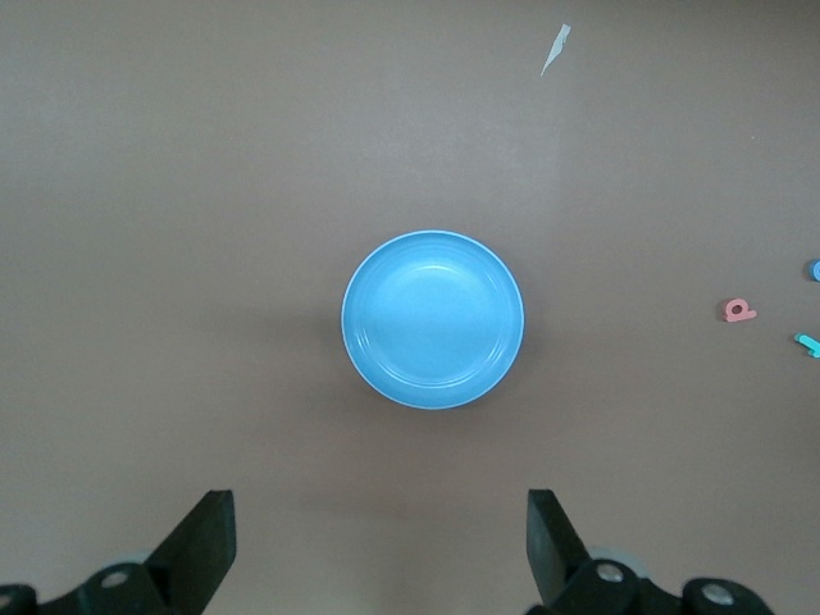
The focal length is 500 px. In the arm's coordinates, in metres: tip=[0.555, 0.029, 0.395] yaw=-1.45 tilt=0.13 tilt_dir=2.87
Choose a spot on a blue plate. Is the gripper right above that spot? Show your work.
Blue plate: at (433, 306)
Spot straight below the gripper: (421, 296)
Gap right in the picture ~ 0.014 m
Gap up in the picture ~ -0.012 m
Picture right, in the arm's axes = (cos(yaw), sin(yaw)) = (cos(-1.45), sin(-1.45)) = (0.121, -0.993)
Picture up, in the arm's axes = (-sin(yaw), cos(yaw)) = (0.993, 0.121)
Move = gap right * picture right + gap up * picture up = 0.014 * (0.121, -0.993) + (-0.012) * (0.993, 0.121) = (-0.010, -0.015) m
Target = tip + move = (0.555, 0.029) + (-0.010, -0.015) = (0.545, 0.014) m
Length of the move = sqrt((-0.010)**2 + (-0.015)**2) = 0.018 m
Lined up (within 0.02 m)? 0.018 < 0.02, so yes
